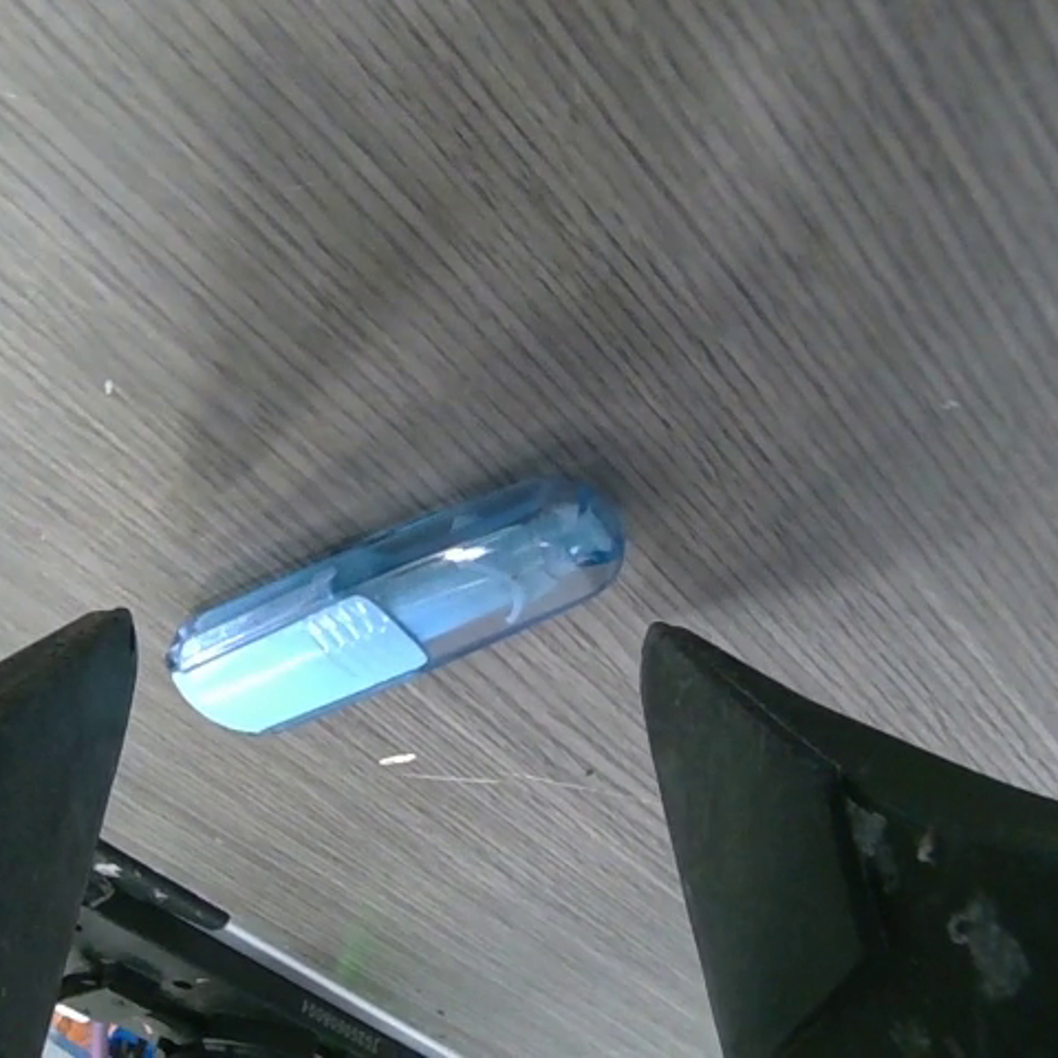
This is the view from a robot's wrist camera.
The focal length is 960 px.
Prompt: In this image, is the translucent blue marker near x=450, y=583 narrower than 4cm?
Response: Yes

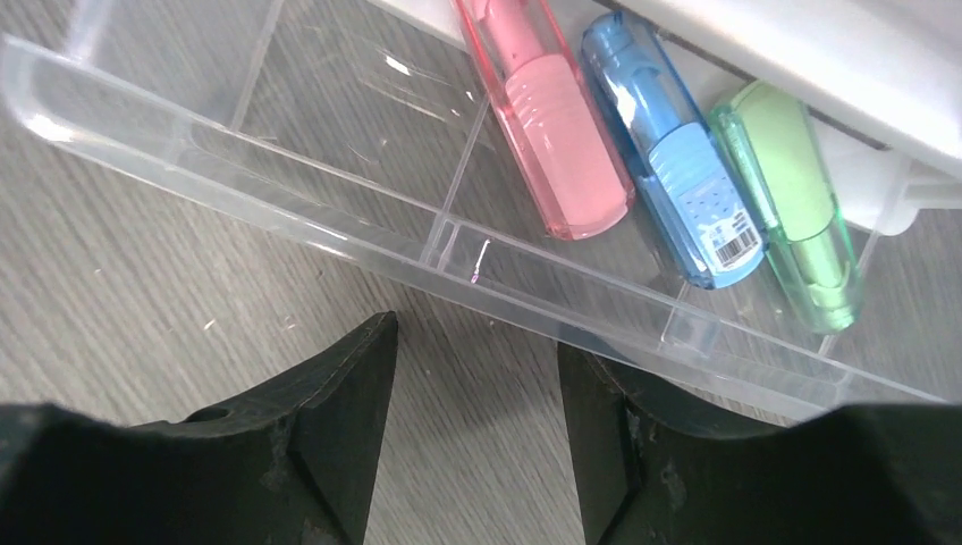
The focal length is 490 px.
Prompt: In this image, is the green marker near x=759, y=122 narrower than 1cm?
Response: No

